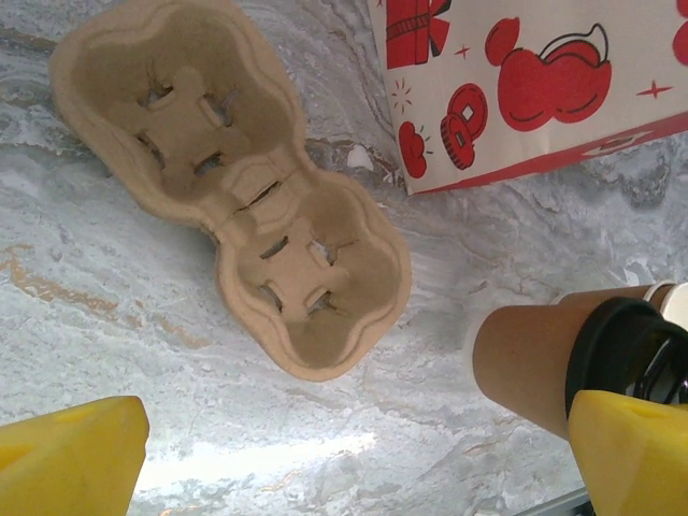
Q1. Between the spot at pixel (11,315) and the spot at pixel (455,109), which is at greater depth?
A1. The spot at pixel (455,109), I'd say.

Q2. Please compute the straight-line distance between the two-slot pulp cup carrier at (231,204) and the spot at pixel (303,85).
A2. They're about 12.2 centimeters apart.

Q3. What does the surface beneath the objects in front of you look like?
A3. It is a grey, marble-look surface with white and some brownish veining.

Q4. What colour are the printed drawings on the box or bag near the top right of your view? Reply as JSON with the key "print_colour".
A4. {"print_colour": "red"}

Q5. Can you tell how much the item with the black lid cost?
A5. No, I can't tell its price from what I see.

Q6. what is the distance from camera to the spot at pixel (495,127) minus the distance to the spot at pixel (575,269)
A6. Close to -17.7 centimeters.

